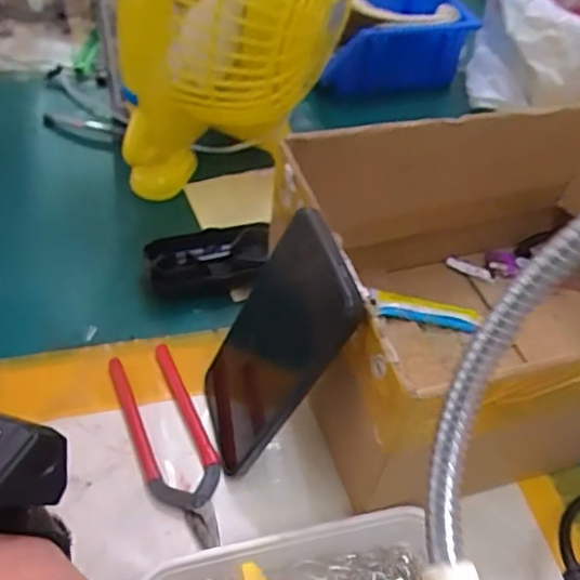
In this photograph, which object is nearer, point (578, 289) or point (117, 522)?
point (117, 522)

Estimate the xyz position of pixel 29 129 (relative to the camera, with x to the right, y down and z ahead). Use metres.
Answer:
(-0.242, -0.149, 0.575)

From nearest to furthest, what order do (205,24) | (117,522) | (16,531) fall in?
1. (16,531)
2. (117,522)
3. (205,24)

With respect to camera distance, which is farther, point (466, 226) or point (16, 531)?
point (466, 226)

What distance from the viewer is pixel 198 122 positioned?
530 mm

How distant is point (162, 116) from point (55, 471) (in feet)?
1.00

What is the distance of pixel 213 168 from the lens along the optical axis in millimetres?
603

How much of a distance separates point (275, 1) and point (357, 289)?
0.22 meters

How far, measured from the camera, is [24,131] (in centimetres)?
57.2

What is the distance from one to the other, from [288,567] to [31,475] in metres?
0.17

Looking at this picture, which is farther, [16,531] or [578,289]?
[578,289]

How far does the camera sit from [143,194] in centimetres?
56.1

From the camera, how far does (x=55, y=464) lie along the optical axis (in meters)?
0.25

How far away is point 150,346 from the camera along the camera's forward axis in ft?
1.44

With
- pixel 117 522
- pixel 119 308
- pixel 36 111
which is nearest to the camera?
pixel 117 522

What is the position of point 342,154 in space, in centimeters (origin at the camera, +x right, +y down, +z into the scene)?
(3.3, -8.6, 39.4)

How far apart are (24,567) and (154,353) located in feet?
0.69

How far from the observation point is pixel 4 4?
74.8cm

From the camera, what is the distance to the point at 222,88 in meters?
0.45

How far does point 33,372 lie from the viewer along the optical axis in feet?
1.37

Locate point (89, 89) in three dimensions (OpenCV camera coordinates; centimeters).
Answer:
(-19.8, -19.8, 61.2)

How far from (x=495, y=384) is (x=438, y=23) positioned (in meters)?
0.50

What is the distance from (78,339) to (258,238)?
0.511ft
